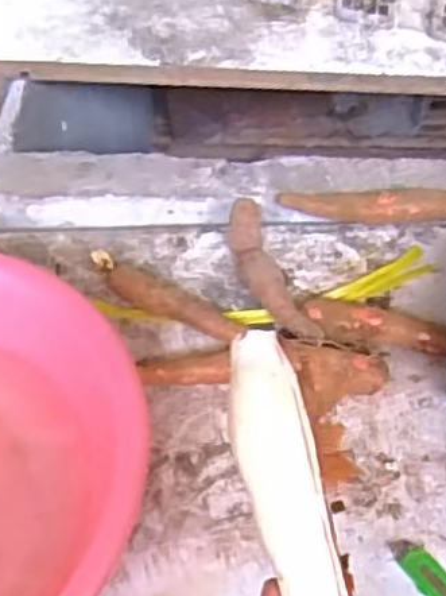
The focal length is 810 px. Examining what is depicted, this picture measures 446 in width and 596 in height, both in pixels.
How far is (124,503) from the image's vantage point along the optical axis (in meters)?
0.53

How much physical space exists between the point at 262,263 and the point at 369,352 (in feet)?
0.45

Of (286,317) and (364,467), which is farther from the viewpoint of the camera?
(286,317)

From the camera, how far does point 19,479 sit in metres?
0.65

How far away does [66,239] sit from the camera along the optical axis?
85.4 centimetres

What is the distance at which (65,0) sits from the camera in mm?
1053

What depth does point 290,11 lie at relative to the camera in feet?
3.42

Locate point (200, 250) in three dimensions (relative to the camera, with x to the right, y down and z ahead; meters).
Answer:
(-0.022, -0.048, 0.834)

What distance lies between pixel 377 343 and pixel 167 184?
306 mm

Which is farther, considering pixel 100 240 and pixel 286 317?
pixel 100 240

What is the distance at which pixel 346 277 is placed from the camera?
31.75 inches

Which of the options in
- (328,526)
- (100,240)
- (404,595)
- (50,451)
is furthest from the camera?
(100,240)

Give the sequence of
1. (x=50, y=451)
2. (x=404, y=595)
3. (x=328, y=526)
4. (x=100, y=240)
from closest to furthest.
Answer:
(x=328, y=526)
(x=404, y=595)
(x=50, y=451)
(x=100, y=240)

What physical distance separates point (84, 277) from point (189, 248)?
10.8cm

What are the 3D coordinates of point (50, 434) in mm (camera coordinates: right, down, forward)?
(-135, 109, 652)

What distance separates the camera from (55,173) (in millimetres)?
913

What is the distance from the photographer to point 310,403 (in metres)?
0.38

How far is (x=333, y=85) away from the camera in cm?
95.3

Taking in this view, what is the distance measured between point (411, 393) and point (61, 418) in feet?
0.99

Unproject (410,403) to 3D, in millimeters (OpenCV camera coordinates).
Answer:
(166, 94, 703)

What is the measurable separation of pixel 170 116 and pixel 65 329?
121.3cm

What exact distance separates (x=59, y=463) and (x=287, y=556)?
0.37 meters
